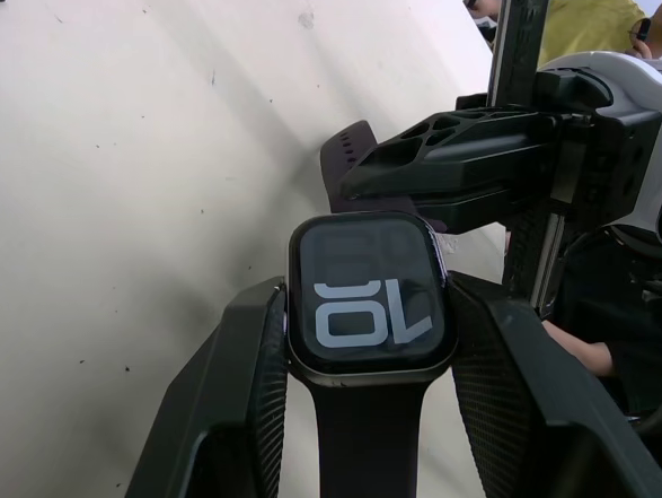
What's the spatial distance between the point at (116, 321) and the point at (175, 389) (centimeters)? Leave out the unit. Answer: 7.4
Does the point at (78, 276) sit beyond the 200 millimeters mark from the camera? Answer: no
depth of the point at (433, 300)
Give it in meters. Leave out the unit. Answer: 0.090
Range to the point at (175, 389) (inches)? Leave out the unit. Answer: 2.5
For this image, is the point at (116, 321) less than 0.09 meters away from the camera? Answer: no
